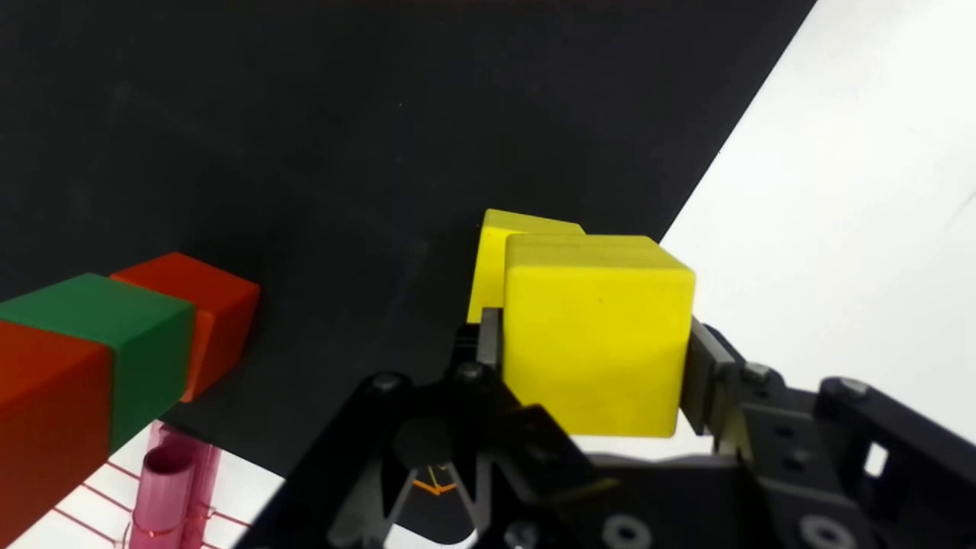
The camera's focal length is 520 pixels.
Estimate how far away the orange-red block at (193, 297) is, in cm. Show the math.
Real size: about 6.6 cm
Edges: (168, 254), (233, 365)
Size in pixels = sqrt((233 - 168)^2 + (365 - 254)^2) = 129 px
Depth = focal length * real size / size in pixels = 520 * 6.6 / 129 = 26.6 cm
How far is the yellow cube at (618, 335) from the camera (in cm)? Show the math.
Real size: about 5.1 cm
Edges: (503, 333), (688, 337)
Size in pixels = sqrt((688 - 503)^2 + (337 - 333)^2) = 185 px
Depth = focal length * real size / size in pixels = 520 * 5.1 / 185 = 14.3 cm
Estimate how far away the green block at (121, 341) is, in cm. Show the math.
Real size: about 6.6 cm
Edges: (69, 280), (173, 402)
Size in pixels = sqrt((173 - 69)^2 + (402 - 280)^2) = 160 px
Depth = focal length * real size / size in pixels = 520 * 6.6 / 160 = 21.4 cm
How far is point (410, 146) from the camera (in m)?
0.261
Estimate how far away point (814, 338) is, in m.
0.279
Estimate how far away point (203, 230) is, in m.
0.277
